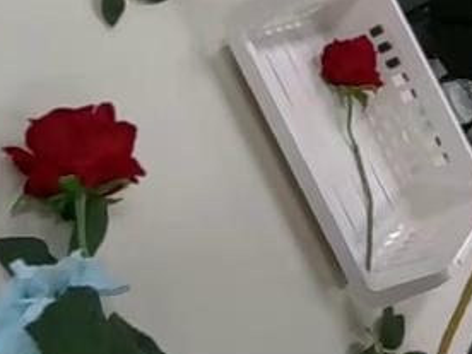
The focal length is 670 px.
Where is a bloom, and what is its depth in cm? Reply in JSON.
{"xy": [91, 144], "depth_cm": 47.8}
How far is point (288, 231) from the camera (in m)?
0.714
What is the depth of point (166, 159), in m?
0.620
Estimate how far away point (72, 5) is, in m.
0.606
